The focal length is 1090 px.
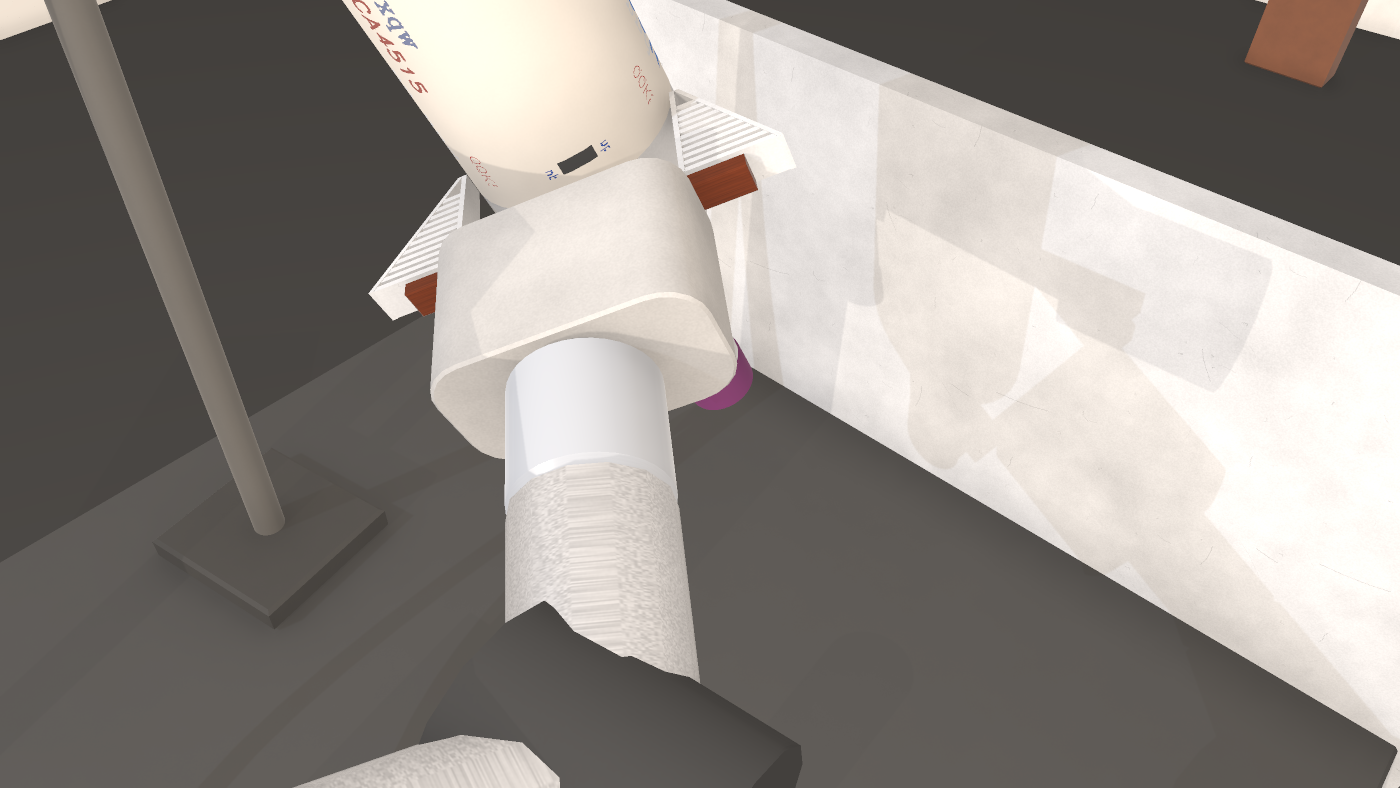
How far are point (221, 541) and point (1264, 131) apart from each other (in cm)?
227.9

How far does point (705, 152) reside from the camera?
33.6 centimetres

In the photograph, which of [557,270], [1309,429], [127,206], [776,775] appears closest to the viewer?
[776,775]

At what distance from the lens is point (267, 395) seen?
1.611 m

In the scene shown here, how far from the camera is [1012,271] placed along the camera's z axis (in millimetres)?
520

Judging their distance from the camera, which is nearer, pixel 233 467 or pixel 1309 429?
pixel 1309 429

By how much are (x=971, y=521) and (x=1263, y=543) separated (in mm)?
149

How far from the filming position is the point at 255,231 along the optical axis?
1906mm

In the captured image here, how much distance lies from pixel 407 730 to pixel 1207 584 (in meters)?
0.391

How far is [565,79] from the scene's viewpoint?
0.325m

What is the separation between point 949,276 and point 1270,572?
0.667ft

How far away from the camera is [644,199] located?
1.002 feet

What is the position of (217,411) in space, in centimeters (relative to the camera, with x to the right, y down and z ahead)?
(-22.3, 0.8, 50.5)

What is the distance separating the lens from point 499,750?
208 millimetres

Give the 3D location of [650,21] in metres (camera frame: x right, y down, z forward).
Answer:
(-0.027, -0.203, 0.595)

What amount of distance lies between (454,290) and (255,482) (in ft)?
0.927

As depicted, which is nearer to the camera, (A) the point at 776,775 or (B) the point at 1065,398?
(A) the point at 776,775

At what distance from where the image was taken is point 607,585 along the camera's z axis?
0.238 m

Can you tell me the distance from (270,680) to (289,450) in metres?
0.154

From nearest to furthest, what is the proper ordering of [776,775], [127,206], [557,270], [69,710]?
1. [776,775]
2. [557,270]
3. [127,206]
4. [69,710]

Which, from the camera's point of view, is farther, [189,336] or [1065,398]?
[1065,398]

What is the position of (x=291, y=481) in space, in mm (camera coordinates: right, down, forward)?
(-222, 47, 594)

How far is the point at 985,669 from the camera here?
53.7 cm
